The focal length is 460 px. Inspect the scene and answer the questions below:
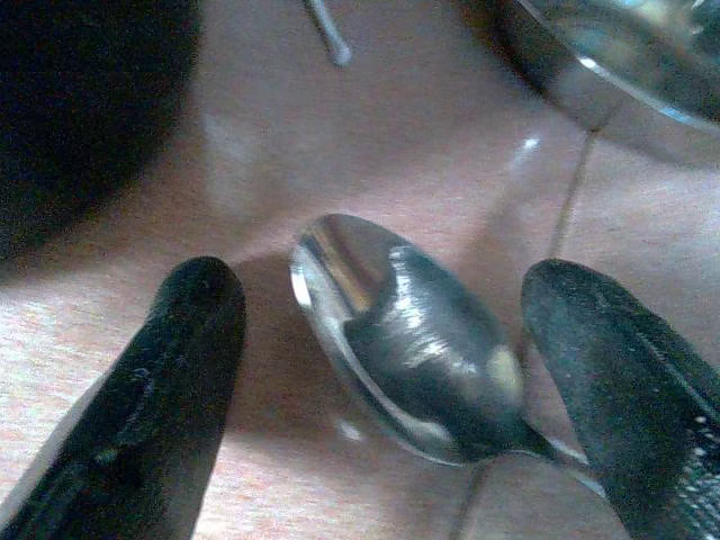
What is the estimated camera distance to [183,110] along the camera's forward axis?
0.403ft

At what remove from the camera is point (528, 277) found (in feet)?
0.336

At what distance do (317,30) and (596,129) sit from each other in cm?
10.4

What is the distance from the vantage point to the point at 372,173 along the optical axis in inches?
5.13

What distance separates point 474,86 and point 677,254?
89mm

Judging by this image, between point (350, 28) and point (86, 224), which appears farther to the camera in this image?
point (350, 28)

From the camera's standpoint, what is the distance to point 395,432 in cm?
8.9

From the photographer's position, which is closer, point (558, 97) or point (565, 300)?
point (565, 300)

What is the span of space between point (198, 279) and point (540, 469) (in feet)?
0.274

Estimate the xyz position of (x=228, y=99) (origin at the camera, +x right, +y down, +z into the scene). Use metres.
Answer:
(-0.038, -0.049, 0.129)

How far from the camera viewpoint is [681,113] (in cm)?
13.6

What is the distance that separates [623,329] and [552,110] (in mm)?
119

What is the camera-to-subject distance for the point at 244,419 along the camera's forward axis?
9.1 cm

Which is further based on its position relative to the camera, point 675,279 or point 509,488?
point 675,279

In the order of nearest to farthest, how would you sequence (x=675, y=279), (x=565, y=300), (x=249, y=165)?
(x=565, y=300), (x=249, y=165), (x=675, y=279)

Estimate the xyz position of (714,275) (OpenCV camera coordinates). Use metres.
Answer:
(0.118, 0.001, 0.148)

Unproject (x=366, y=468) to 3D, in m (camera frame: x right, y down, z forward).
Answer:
(0.001, 0.041, 0.093)

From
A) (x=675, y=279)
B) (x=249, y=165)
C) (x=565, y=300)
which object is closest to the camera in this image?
(x=565, y=300)

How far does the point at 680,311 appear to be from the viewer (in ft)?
0.448

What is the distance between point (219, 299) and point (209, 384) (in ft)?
0.050

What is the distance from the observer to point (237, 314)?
0.285 feet

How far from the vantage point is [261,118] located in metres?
0.129
